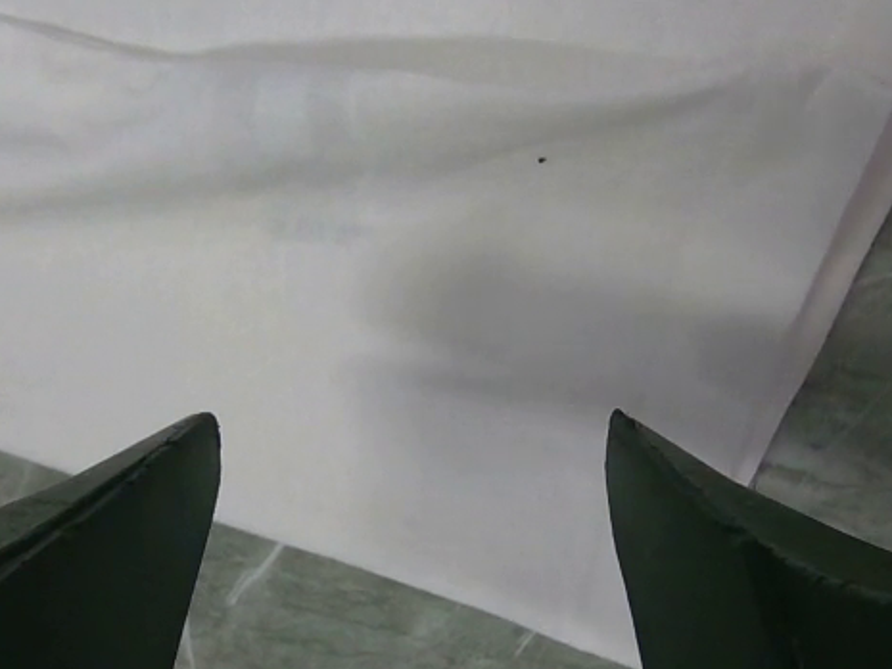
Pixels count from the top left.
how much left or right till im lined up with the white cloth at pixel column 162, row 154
left 6.4 centimeters

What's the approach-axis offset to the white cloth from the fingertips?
7.5 centimeters

